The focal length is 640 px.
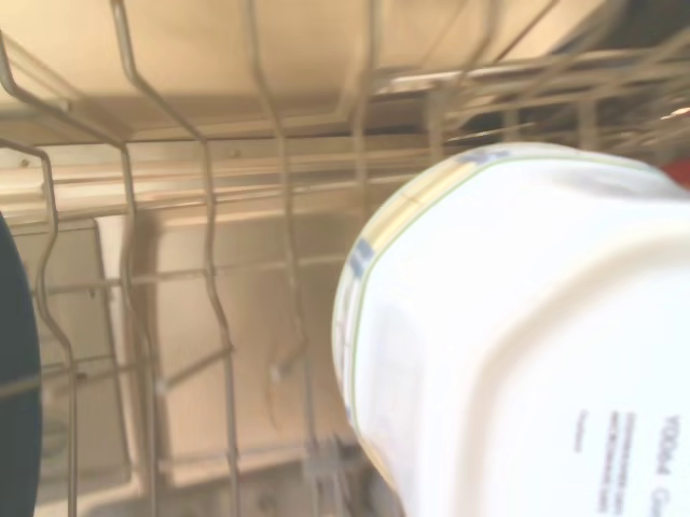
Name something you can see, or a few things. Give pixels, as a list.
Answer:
- small plain white ceramic mug (518, 345)

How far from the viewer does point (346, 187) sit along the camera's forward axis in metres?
0.281
